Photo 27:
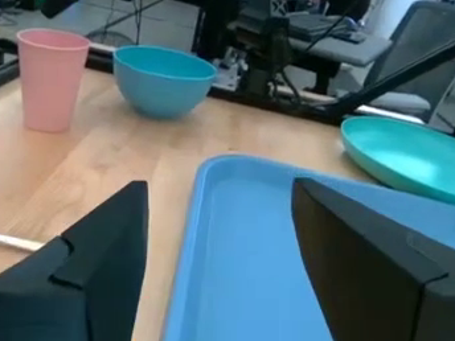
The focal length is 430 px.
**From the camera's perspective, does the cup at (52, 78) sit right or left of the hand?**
left

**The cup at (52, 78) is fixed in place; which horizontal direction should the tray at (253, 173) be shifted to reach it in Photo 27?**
left

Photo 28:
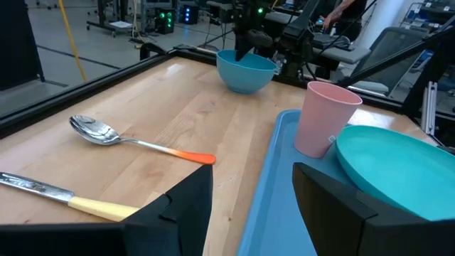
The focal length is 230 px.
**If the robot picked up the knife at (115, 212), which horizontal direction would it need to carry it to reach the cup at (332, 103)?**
right

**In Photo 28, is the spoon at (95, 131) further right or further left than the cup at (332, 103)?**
left

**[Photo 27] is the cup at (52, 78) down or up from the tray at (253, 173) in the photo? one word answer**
up

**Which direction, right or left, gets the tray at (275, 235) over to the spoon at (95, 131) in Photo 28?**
left

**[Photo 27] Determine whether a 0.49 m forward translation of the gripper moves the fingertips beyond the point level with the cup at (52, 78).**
Yes

